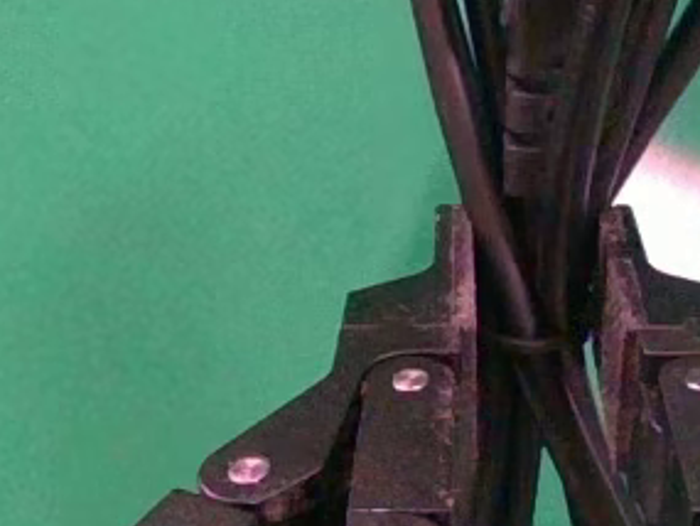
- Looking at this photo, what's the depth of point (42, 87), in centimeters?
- From the lens, point (42, 87) is about 28.8 cm away.
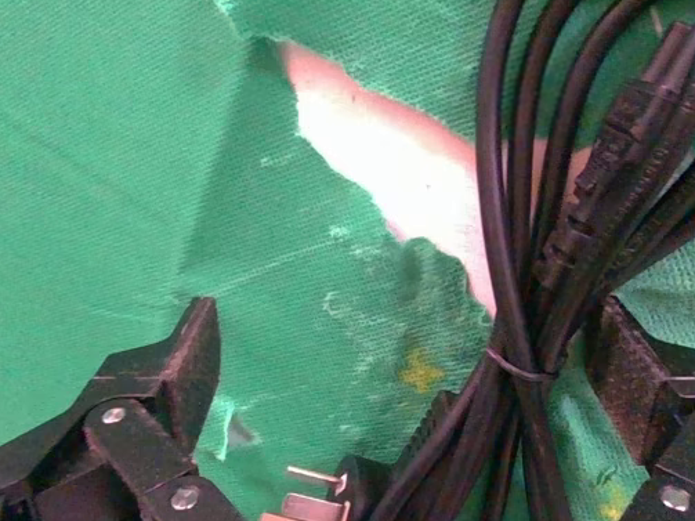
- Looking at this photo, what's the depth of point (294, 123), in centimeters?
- From the lens, point (294, 123) is about 17.2 cm away.
